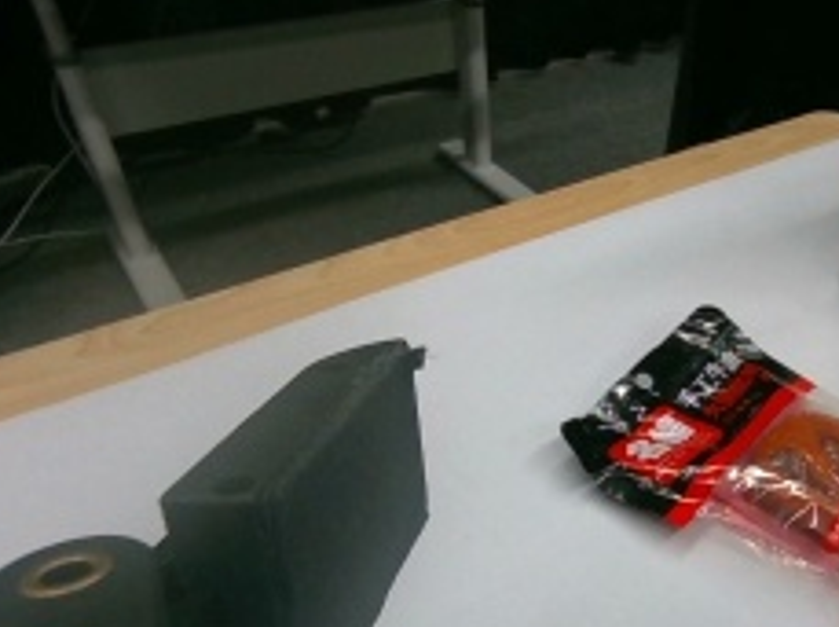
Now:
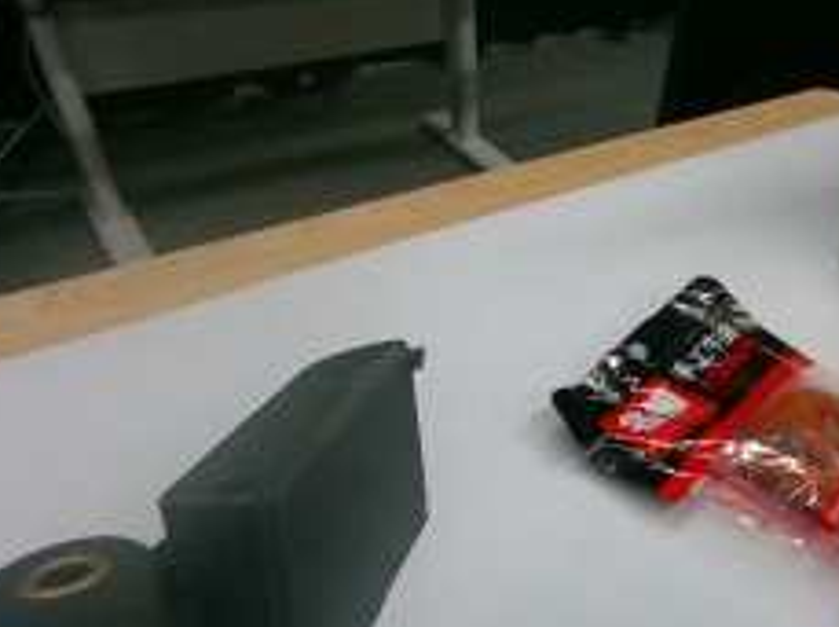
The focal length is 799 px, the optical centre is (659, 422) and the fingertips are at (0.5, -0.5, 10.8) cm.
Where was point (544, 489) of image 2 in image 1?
[554, 517]
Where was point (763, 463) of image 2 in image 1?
[766, 488]
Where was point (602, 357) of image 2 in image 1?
[610, 388]
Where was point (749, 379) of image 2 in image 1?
[752, 405]
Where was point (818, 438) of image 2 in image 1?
[819, 461]
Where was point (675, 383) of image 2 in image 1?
[681, 411]
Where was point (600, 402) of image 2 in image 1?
[608, 432]
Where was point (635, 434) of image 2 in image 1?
[642, 462]
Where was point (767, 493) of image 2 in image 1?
[770, 516]
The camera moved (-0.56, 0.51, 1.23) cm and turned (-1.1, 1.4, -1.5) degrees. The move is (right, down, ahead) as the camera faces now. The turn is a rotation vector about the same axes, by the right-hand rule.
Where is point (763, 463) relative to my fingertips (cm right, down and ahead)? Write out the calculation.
Match in image 1: (766, 488)
Lens distortion: small
With the camera's turn undone = (766, 488) rotated by (1.1, -1.4, 1.5) degrees = (744, 475)
Disparity in x = 744 − 763 = -19 px
Pixels from centre = 744 − 659 = 85 px
Depth = (focal length × move right − pixels from centre × move ahead) / disparity = (799 × (-0.56) − 85 × 1.23) / (-19) = (-447.44 − 104.55) / (-19) = -551.99 / (-19) = 29.1 cm
Right of the camera = (x − centre x) × depth / focal length = (763 − 659) × 29.1 / 799 = 3.8 cm
Down from the camera = (y − centre y) × depth / focal length = (463 − 422) × 29.1 / 799 = 1.5 cm
Offset = (right, down, depth) − fingertips = (3.8, 1.5, 29.1) − (0.5, -0.5, 10.8) = (3.3, 2.0, 18.3) cm
Is that point where the fingertips would close? no
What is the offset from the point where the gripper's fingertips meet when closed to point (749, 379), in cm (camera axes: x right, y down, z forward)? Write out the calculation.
Match in image 1: (752, 405)
Lens distortion: small
With the camera's turn undone = (752, 405) rotated by (1.1, -1.4, 1.5) degrees = (733, 392)
Disparity in x = 733 − 749 = -16 px
Pixels from centre = 733 − 659 = 74 px
Depth = (focal length × move right − pixels from centre × move ahead) / disparity = (799 × (-0.56) − 74 × 1.23) / (-16) = (-447.44 − 91.02) / (-16) = -538.46 / (-16) = 33.7 cm
Right of the camera = (x − centre x) × depth / focal length = (749 − 659) × 33.7 / 799 = 3.8 cm
Down from the camera = (y − centre y) × depth / focal length = (379 − 422) × 33.7 / 799 = -1.8 cm
Offset = (right, down, depth) − fingertips = (3.8, -1.8, 33.7) − (0.5, -0.5, 10.8) = (3.3, -1.3, 22.9) cm
Is that point where the fingertips would close? no
